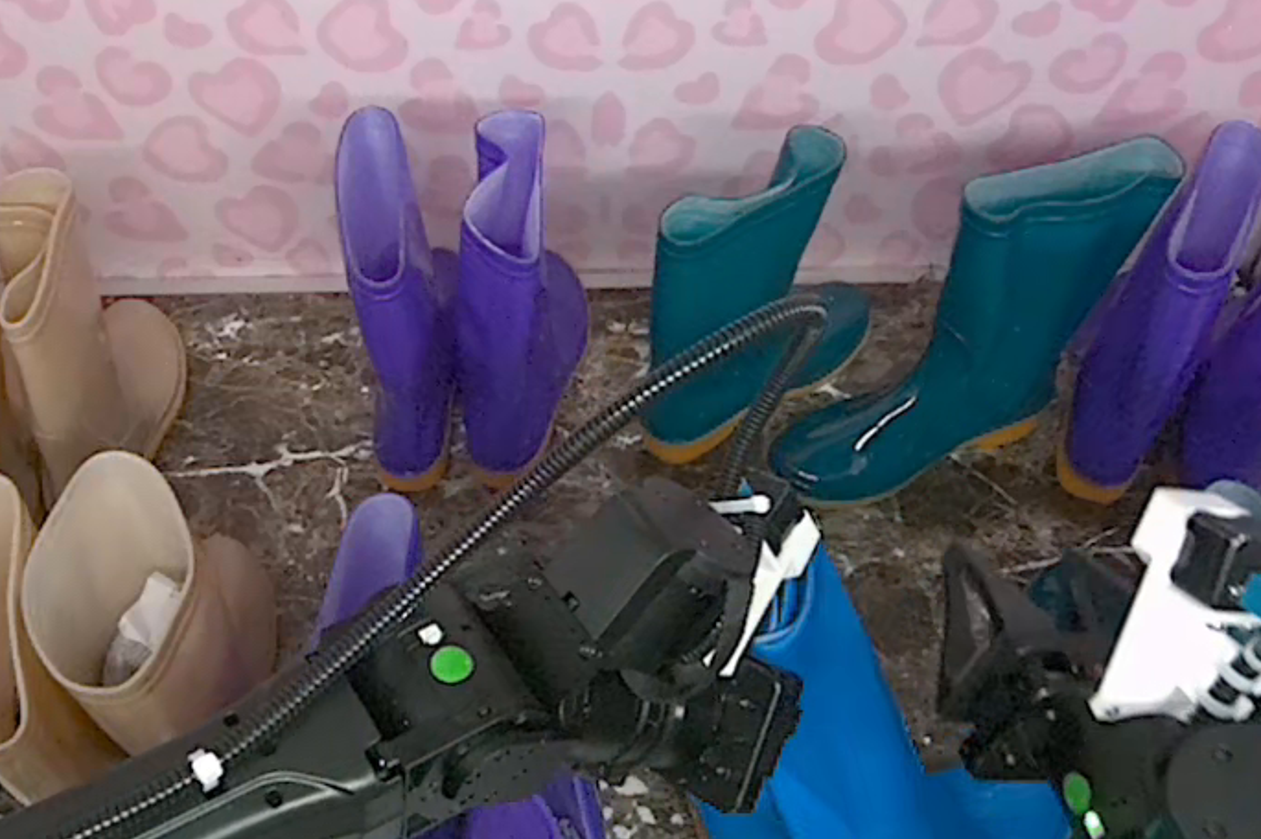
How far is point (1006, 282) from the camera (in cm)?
93.6
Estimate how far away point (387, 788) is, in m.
0.477
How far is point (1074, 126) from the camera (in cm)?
115.2
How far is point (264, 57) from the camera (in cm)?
110.0
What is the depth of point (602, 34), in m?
1.086
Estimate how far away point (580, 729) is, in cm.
55.7
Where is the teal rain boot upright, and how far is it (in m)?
(1046, 240), 0.912 m
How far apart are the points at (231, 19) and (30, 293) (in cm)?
32.2
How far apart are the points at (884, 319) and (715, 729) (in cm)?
66.2
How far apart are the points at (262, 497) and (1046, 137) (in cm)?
71.5
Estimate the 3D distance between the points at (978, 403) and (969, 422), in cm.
2.1
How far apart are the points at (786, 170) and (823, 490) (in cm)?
26.0
